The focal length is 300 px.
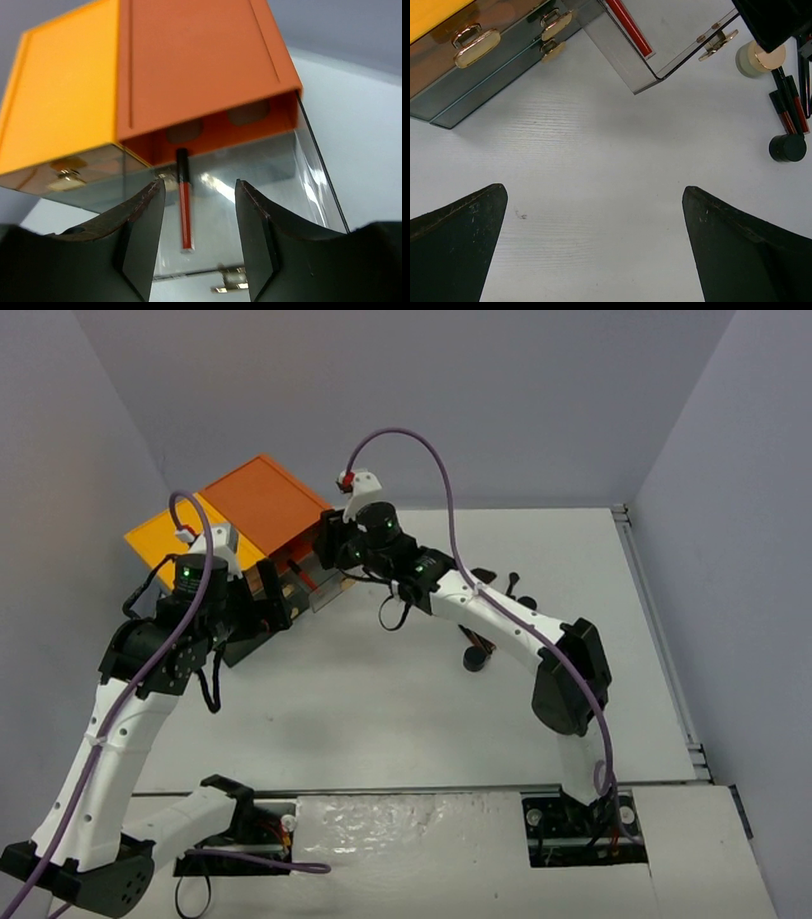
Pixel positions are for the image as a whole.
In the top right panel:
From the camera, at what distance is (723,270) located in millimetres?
100

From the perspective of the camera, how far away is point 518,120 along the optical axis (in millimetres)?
413

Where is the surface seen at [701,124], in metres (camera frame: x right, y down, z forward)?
(0.142, -0.042, 0.476)

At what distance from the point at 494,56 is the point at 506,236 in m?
0.237

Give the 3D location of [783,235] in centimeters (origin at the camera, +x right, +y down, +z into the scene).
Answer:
(4.9, 2.4, 8.5)

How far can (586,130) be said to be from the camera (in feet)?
1.423

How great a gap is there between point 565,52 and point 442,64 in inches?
9.00

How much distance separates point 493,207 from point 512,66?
0.264 m

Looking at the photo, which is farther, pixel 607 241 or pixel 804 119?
pixel 804 119

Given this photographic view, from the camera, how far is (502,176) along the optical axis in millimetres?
404

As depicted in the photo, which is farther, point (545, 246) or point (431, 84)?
point (545, 246)

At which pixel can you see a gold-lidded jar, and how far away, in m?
(759,57), 0.454 m

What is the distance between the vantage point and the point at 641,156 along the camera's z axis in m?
0.451

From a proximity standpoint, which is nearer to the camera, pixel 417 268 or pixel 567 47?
pixel 417 268

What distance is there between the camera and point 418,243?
0.079 meters

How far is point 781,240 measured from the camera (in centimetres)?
7.9

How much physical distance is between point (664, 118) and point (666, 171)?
81mm

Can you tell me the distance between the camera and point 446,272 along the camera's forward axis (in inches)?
3.67
